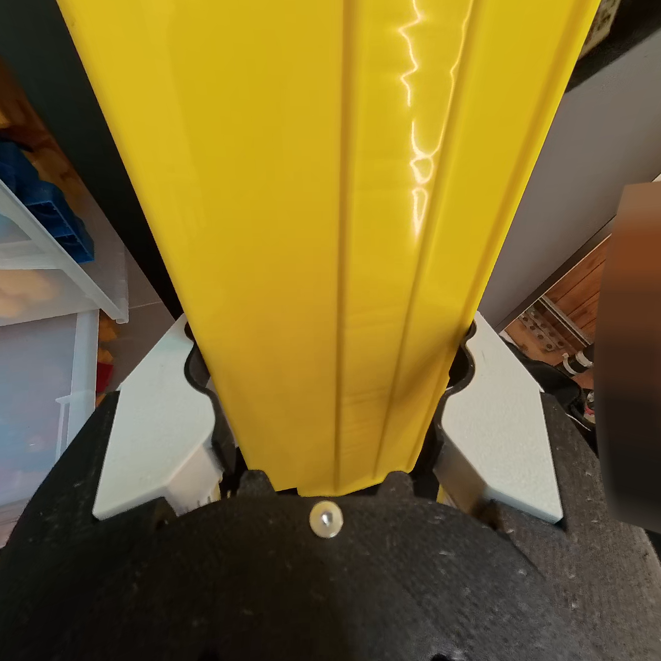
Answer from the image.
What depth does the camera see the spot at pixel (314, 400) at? 11.6 cm
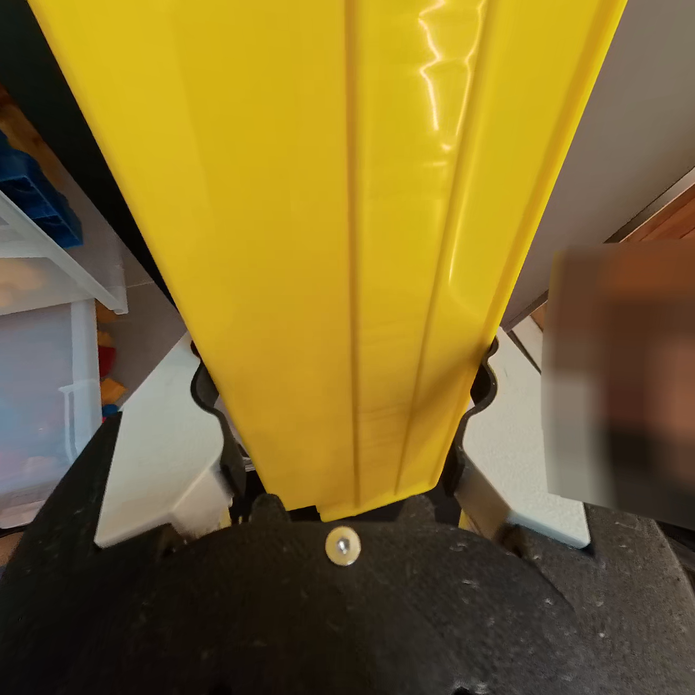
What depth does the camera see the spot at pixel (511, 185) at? 8.0 cm
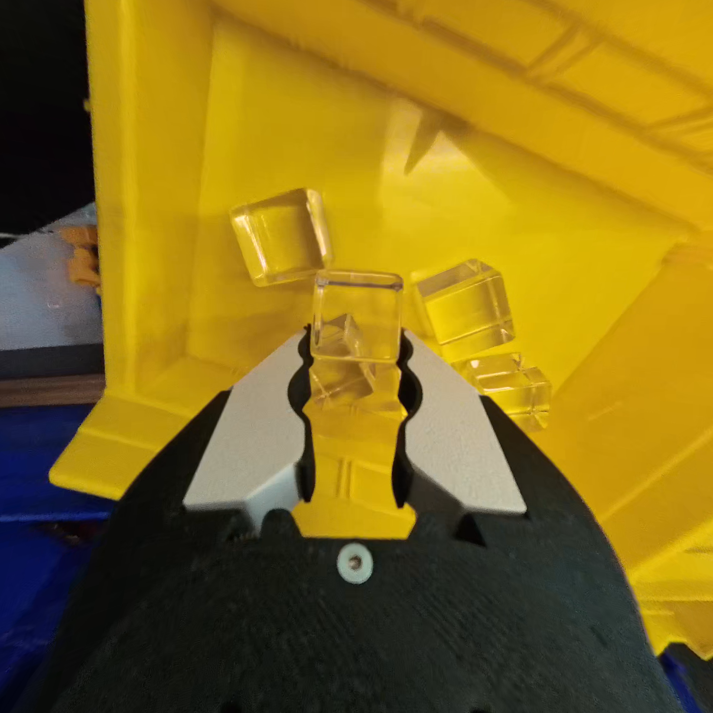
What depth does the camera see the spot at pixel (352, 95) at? 14.1 cm
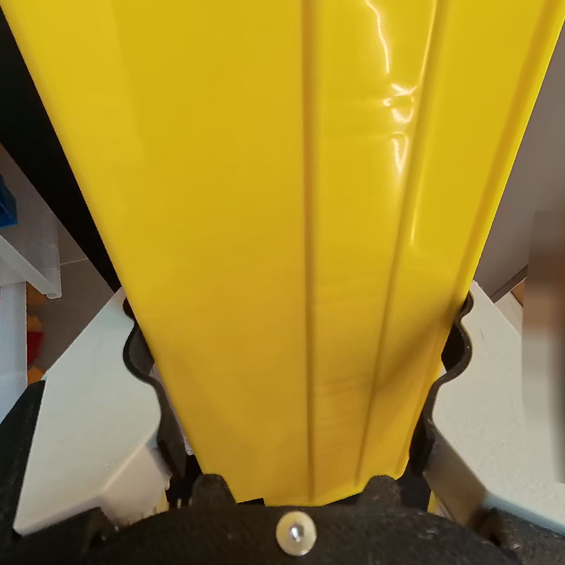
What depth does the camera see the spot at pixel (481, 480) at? 5.5 cm
